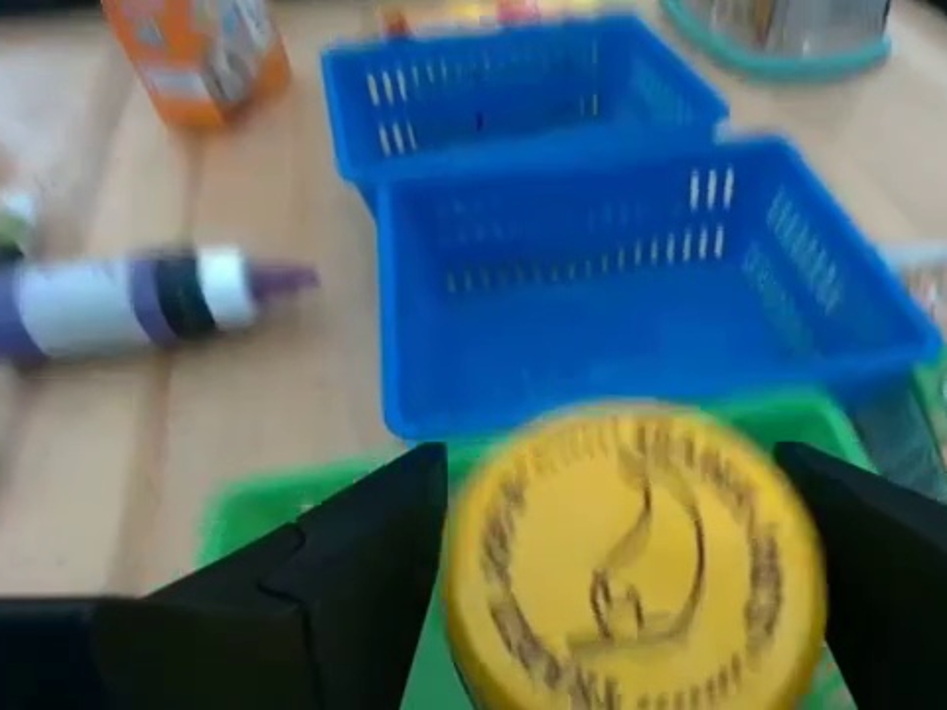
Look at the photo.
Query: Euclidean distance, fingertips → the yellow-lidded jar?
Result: 38mm
